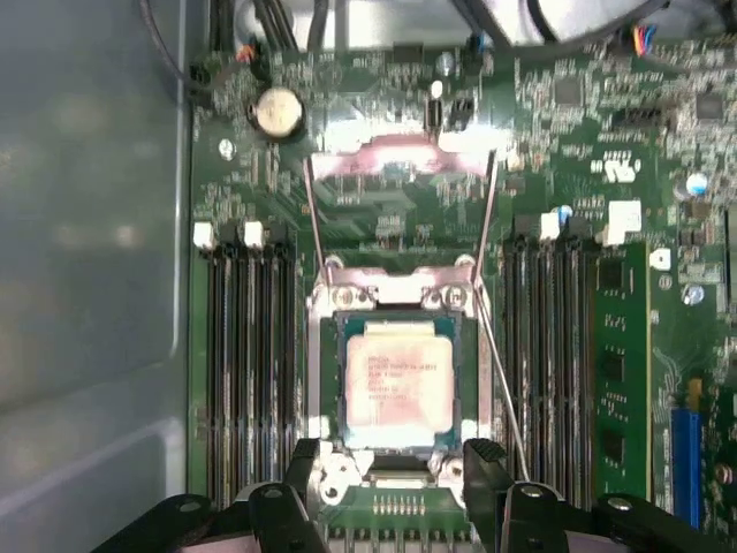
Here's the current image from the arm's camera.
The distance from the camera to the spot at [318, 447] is 143 millimeters.
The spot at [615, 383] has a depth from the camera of 168 millimeters.
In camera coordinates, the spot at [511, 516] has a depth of 99 millimeters.
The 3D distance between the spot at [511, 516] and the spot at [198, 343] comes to 143 millimeters.
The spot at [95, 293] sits 139 millimeters from the camera.
